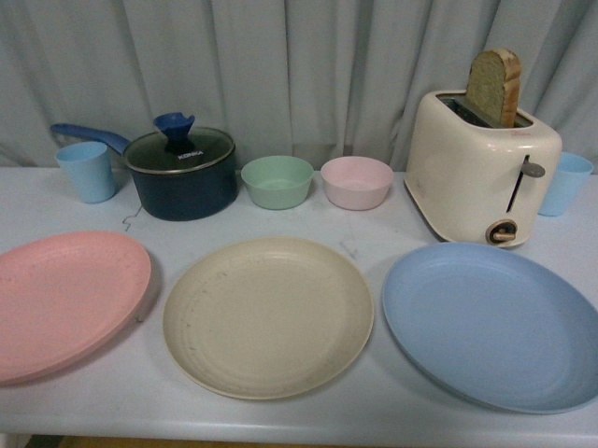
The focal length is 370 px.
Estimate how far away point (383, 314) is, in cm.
38.7
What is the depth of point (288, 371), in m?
0.357
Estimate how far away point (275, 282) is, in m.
0.456
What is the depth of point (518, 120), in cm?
48.2
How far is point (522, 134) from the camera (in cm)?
44.5
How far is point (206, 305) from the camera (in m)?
0.422
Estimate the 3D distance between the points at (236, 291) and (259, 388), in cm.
12.8
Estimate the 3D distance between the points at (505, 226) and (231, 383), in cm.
38.1
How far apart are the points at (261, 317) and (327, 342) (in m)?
0.077
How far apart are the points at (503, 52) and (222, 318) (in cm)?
48.5
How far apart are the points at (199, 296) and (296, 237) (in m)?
0.159
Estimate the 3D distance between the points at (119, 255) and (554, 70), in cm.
69.3
